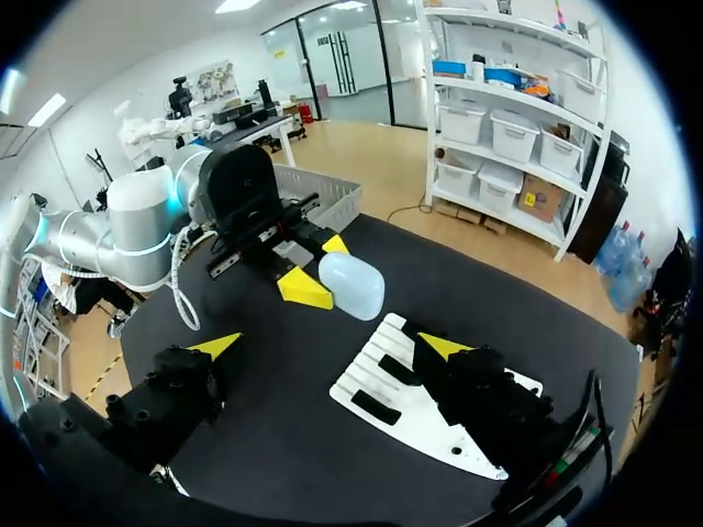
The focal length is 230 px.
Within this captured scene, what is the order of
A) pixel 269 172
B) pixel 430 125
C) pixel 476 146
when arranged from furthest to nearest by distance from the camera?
pixel 430 125
pixel 476 146
pixel 269 172

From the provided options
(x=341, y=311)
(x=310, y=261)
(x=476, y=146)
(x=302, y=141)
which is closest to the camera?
(x=341, y=311)

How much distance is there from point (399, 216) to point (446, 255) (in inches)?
52.14

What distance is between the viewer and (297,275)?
168mm

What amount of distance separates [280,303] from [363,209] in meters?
1.522

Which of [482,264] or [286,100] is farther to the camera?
[286,100]

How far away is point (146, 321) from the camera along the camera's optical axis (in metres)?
0.415

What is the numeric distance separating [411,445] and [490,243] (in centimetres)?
151.4

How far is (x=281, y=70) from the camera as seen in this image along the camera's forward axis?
360.5cm

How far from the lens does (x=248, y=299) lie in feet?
1.387

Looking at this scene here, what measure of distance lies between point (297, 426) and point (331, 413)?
0.053 meters

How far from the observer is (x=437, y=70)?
0.933 meters

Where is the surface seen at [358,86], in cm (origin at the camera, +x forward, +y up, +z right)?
(310.0, 283.3, 35.3)

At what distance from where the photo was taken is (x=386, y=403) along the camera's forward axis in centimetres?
25.8

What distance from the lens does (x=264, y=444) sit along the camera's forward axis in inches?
9.35

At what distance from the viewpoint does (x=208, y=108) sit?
3.202m

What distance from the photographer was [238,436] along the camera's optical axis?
0.245 m

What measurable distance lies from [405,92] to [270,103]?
210.5 centimetres

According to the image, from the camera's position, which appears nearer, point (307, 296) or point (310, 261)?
point (307, 296)

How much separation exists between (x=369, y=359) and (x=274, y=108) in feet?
12.337

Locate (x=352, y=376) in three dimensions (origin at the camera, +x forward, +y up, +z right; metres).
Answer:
(0.294, -0.167, 0.020)

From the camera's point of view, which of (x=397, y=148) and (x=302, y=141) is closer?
(x=397, y=148)

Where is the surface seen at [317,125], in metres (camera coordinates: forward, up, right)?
(3.794, 2.407, -0.357)
